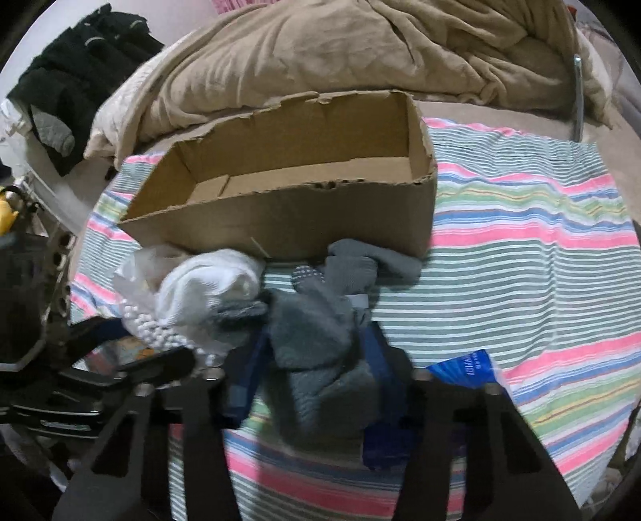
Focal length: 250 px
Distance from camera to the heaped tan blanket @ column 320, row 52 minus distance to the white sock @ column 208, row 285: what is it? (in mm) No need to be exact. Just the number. 176
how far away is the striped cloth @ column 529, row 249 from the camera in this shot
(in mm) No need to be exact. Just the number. 126
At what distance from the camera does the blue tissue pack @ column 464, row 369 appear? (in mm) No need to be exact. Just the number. 100
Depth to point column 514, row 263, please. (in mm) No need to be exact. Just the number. 127
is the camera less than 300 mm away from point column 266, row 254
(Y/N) Y
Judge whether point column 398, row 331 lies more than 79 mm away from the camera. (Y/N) Y
